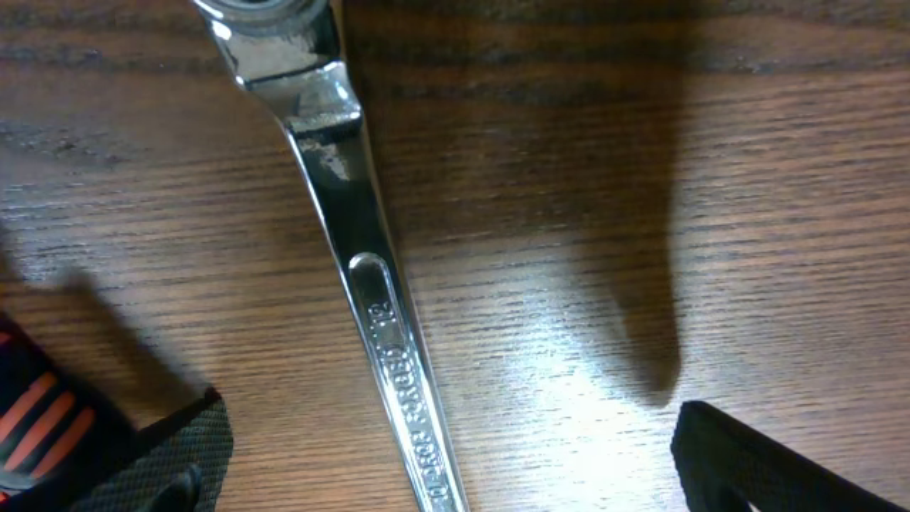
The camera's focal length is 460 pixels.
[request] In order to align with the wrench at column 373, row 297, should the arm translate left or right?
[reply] left
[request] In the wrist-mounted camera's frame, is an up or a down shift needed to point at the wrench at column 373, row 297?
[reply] up
